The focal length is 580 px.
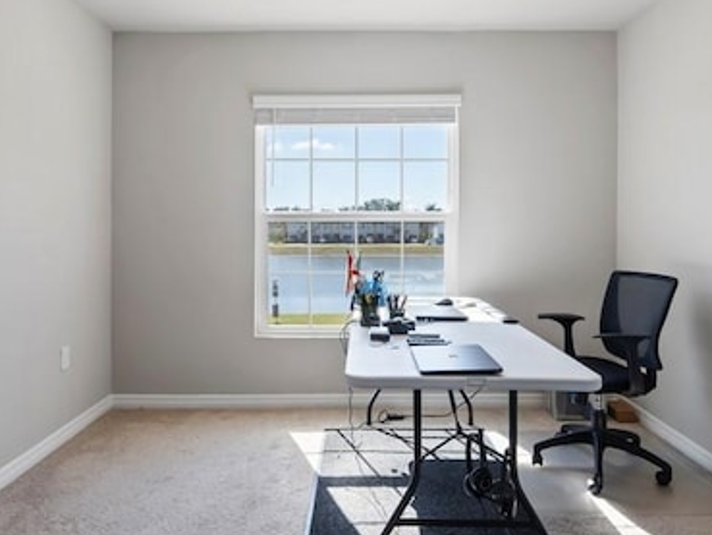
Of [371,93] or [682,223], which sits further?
[371,93]

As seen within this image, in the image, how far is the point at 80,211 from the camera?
339cm

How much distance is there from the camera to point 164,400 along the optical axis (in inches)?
154

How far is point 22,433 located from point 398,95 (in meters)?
2.85

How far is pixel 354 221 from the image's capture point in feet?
12.7

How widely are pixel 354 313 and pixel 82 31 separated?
7.63 feet

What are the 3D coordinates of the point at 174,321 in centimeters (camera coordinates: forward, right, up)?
(387, -120, -35)

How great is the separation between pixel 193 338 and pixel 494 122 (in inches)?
96.9

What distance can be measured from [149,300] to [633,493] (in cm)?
298

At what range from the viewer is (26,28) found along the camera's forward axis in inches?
109

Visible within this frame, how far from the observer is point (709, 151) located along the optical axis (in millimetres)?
2848

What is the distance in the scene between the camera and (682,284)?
10.3ft

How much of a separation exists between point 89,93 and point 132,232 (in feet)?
3.03

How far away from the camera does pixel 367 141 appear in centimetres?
383

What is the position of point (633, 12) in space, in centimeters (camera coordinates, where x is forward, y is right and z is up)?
(338, 169, 155)

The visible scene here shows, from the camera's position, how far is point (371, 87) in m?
3.73

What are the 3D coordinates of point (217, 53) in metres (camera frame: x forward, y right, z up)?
(3.71, -0.92, 1.43)

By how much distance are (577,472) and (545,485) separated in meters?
0.25

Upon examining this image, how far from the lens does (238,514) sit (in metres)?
2.55

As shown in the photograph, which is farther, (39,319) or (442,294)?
(442,294)

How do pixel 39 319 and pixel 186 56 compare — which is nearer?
pixel 39 319
